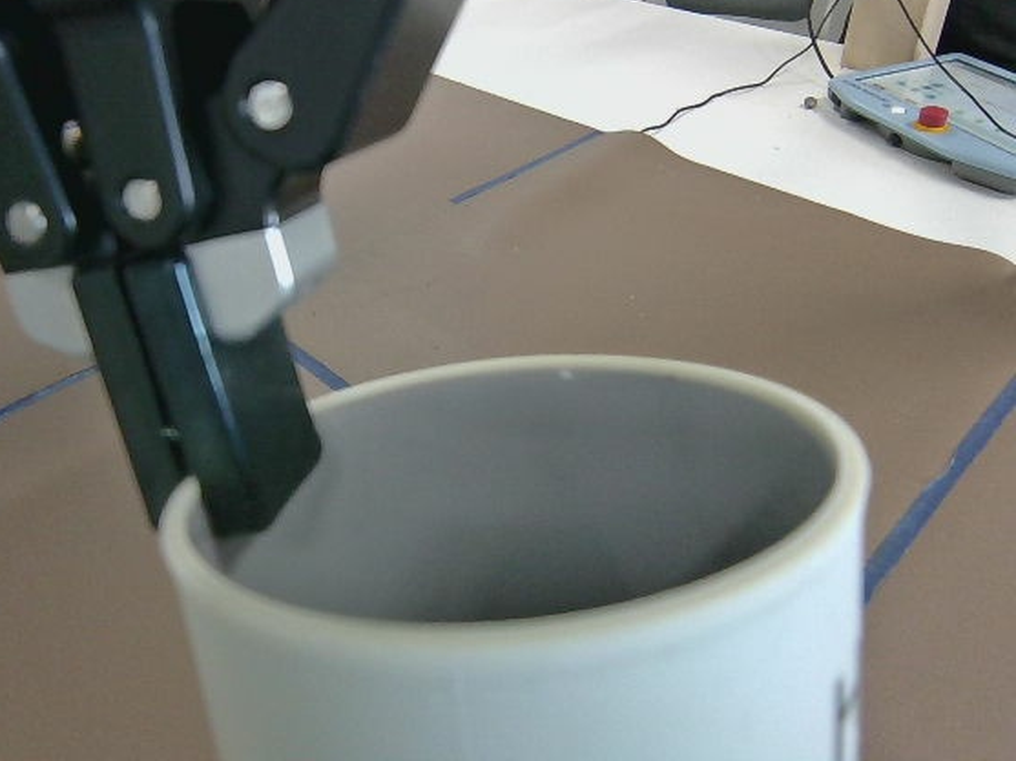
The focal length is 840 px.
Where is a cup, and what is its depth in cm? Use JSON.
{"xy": [535, 559], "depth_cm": 14.8}
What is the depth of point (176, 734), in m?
0.33
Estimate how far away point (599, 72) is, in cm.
121.4
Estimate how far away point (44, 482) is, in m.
0.45
